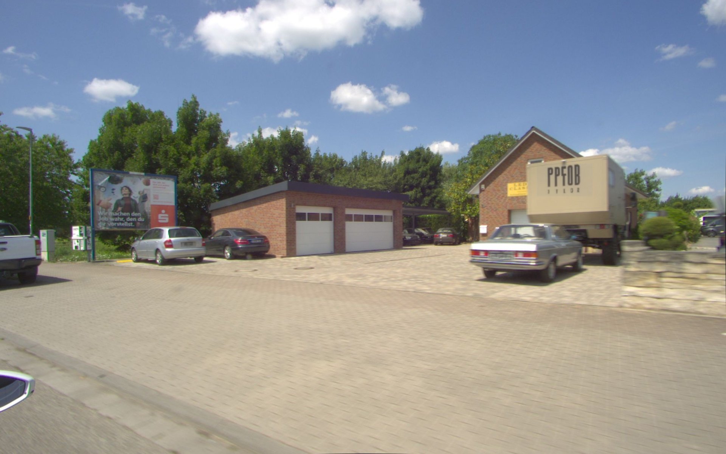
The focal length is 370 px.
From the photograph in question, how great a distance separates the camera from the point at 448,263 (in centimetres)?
1456

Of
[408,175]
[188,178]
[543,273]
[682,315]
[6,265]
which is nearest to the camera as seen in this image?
[682,315]

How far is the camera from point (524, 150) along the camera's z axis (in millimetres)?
20523

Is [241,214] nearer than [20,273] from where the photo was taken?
No

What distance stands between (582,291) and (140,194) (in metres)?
19.7

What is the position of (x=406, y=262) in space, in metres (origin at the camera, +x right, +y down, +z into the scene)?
(1.75, 1.13, 15.18)

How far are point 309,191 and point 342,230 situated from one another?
313 cm

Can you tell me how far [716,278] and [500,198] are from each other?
16.5m

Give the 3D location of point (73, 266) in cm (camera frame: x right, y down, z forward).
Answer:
(-1151, 122, 1470)

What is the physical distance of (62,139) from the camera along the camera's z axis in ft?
95.1

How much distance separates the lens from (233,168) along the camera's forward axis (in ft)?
77.3

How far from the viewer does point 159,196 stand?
19538mm

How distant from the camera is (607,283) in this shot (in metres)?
8.64

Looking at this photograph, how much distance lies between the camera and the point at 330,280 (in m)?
9.76

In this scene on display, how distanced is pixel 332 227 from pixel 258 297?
1225 centimetres

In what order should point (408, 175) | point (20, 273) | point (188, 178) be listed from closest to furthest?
point (20, 273)
point (188, 178)
point (408, 175)

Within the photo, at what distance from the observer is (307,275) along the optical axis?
10.8 meters

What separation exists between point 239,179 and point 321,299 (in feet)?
60.6

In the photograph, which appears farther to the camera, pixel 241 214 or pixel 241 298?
pixel 241 214

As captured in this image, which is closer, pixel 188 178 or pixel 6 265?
pixel 6 265

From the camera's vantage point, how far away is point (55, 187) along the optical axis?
2819cm

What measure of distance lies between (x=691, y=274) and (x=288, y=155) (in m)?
24.9

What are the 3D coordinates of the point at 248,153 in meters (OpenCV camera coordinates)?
(-7.28, -4.94, 23.62)
